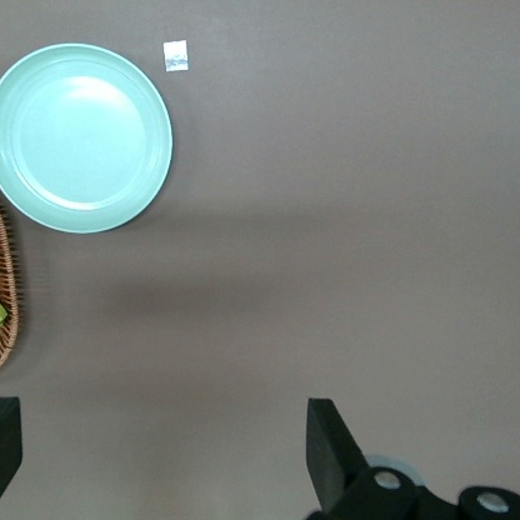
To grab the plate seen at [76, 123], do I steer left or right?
left
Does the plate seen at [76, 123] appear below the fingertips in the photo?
no
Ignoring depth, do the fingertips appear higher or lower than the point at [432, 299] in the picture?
lower
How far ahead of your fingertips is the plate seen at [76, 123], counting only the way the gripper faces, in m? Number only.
0.373
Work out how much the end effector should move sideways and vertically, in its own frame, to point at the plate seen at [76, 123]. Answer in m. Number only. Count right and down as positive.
(-0.120, -0.141)
